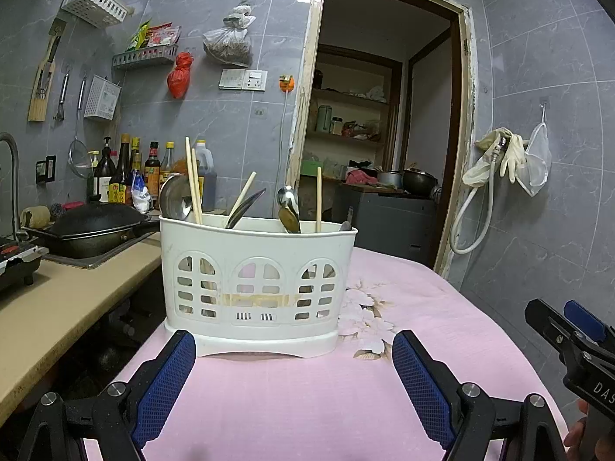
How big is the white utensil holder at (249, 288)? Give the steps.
Real size ≈ 17.3 cm
Edge pixels: (164, 284), (345, 286)
Apparent size = √((345 - 164)² + (286 - 284)²) = 181 px
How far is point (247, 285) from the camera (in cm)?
22.2
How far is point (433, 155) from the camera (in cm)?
142.3
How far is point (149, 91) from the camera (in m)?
0.803
